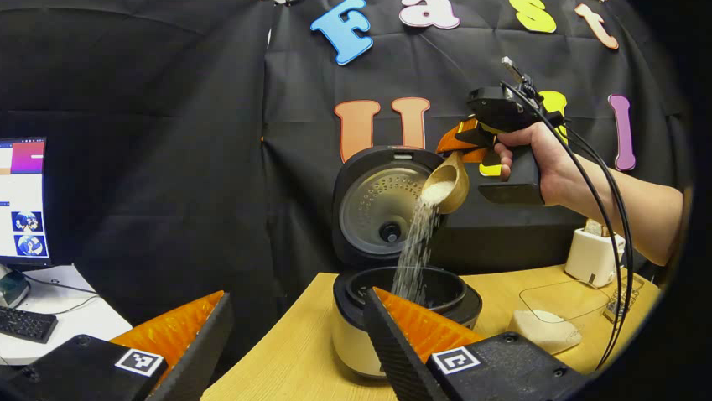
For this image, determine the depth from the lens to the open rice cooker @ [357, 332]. 30.9 centimetres
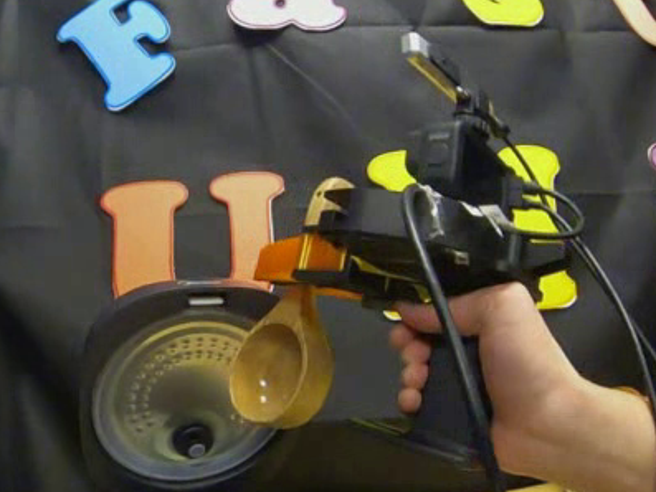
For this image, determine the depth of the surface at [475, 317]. 25.2 centimetres
